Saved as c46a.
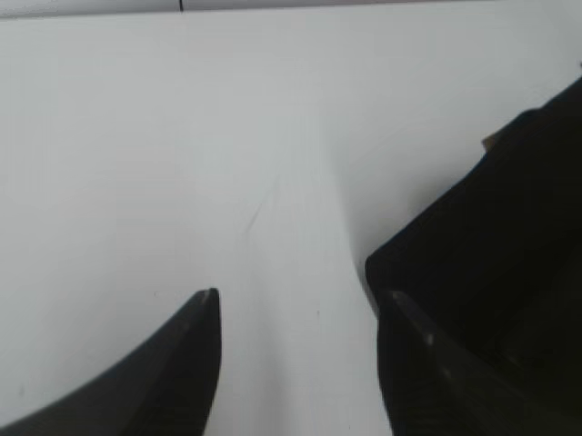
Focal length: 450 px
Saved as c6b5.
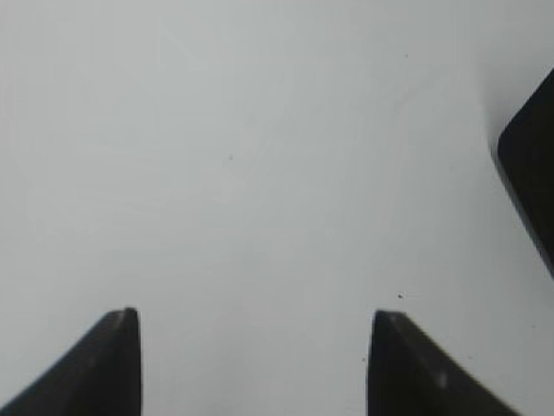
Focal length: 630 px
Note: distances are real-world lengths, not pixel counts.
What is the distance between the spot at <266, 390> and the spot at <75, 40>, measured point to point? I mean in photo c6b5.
33.5 centimeters
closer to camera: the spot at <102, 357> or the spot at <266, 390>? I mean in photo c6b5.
the spot at <102, 357>
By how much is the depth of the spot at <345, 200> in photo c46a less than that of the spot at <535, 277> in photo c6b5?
11.0 centimeters
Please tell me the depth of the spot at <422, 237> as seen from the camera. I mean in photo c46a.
21.7 centimeters
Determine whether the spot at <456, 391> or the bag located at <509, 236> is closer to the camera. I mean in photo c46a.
the spot at <456, 391>
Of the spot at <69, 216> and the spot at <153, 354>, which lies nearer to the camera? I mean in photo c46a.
the spot at <153, 354>
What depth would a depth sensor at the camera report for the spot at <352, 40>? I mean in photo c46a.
39.8 centimeters
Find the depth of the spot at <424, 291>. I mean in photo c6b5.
40.3 centimeters
